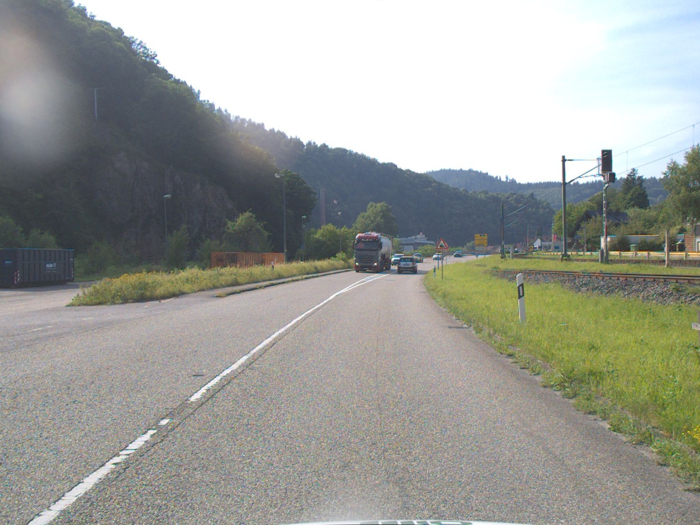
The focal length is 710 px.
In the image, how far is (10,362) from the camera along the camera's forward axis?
413 inches

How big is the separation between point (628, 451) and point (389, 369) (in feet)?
14.8

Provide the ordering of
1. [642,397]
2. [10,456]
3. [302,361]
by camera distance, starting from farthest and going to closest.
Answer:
[302,361] > [642,397] > [10,456]

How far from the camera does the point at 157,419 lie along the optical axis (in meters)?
6.84

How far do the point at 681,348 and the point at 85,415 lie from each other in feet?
22.6

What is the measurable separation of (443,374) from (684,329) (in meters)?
5.29

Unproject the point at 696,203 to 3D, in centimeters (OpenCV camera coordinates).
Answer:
(3808, -617, 7627)

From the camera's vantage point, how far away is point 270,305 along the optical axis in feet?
74.9

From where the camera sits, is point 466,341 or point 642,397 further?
point 466,341

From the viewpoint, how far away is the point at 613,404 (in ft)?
22.8

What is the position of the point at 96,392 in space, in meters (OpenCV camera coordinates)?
(-2.89, 1.41, 8.21)

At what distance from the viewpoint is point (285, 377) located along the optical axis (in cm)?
934

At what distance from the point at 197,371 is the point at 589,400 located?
522 centimetres

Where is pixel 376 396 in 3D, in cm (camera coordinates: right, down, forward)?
(30, 144, 795)

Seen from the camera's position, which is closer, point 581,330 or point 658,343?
point 658,343

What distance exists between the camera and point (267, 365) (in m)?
10.2

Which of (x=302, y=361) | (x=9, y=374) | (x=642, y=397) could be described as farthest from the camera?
(x=302, y=361)

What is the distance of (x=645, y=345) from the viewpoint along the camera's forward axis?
1012 centimetres

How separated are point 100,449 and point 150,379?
3.31 meters

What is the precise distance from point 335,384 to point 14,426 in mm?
3597

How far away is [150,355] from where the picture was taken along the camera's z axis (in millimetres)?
11251

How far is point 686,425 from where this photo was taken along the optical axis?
5.78m

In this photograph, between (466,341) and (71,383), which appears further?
(466,341)
